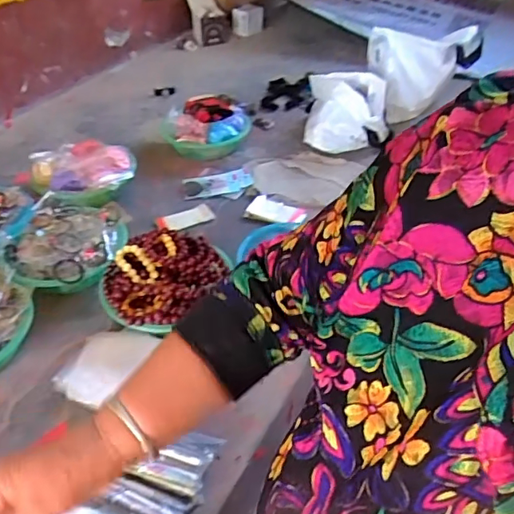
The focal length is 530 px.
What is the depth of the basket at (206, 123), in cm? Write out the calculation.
Opposite edges: (162, 125), (252, 125)
Actual span ≈ 24.4 cm
Apparent span = 252 - 162 = 90 px
Distance from the camera = focal length * actual span / apparent span = 530 * 24.4 / 90 = 143.7 cm
